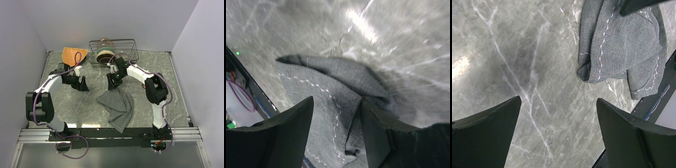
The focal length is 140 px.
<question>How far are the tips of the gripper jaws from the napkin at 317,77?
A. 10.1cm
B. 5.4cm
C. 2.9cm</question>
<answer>B.</answer>
